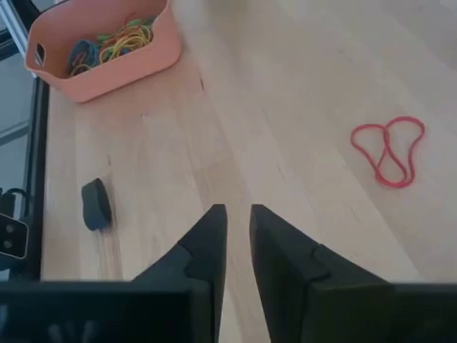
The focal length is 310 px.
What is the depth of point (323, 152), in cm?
30.0
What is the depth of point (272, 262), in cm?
8.1
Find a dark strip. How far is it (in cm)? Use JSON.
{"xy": [7, 138], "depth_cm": 187.0}
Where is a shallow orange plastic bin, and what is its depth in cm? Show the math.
Location: (79, 19)
Endpoints: (27, 50), (180, 50)
Apparent span = 180 − 27 = 153 px
True span ≈ 20.9 cm
Depth = focal length × true span ÷ apparent span = 310 × 20.9 ÷ 153 = 42.3 cm
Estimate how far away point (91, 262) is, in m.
0.31
